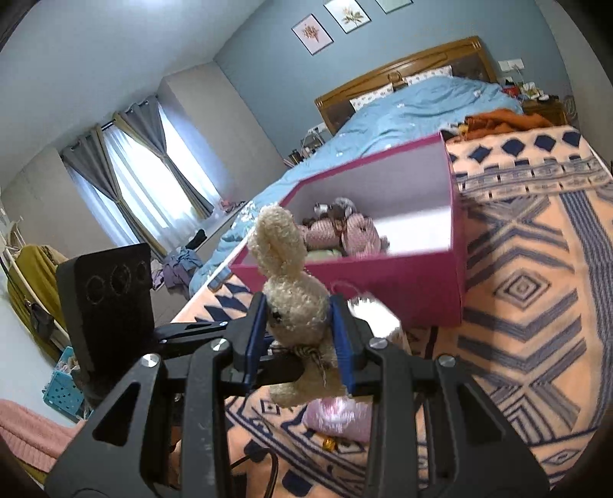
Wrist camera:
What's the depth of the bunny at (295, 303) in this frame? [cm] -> 10.3 cm
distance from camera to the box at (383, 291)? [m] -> 0.195 m
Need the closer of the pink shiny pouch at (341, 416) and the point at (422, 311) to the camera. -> the pink shiny pouch at (341, 416)
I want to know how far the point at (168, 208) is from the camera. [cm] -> 237.6 cm
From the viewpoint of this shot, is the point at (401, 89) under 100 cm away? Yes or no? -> no
